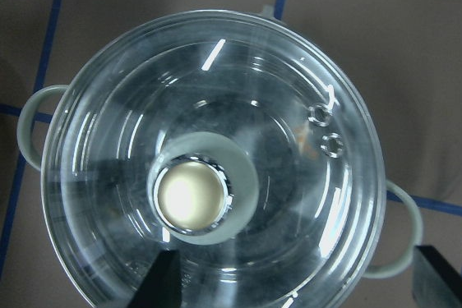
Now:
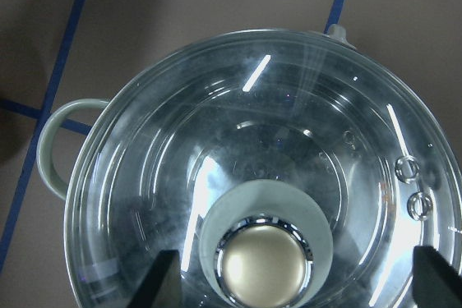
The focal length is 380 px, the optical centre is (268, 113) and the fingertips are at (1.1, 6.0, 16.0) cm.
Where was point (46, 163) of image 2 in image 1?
[24, 143]
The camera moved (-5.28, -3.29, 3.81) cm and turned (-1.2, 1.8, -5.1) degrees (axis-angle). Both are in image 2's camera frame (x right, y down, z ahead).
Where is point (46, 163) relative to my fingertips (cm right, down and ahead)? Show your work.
Match in image 1: (24, 143)
Lens distortion: small
Without the rotation = (24, 143) rotated by (1.2, -1.8, 5.1) degrees = (6, 113)
Disparity in y = 113 − 163 = -50 px
Pixels from centre = 113 − 113 = 0 px
Depth = (focal length × move down − pixels from centre × move ahead) ÷ disparity = (380 × (-3.29) − 0 × 3.81) ÷ (-50) = (-1250.2 − 0) ÷ (-50) = -1250.2 ÷ (-50) = 25.0 cm
Right of the camera = (x − centre x) × depth ÷ focal length = (46 − 268) × 25.0 ÷ 380 = -14.6 cm
Down from the camera = (y − centre y) × depth ÷ focal length = (163 − 113) × 25.0 ÷ 380 = 3.3 cm
Offset = (right, down, depth) − fingertips = (-14.6, 3.3, 25.0) − (1.1, 6.0, 16.0) = (-15.7, -2.7, 9.0) cm
Would closing now pinch that exact spot? no
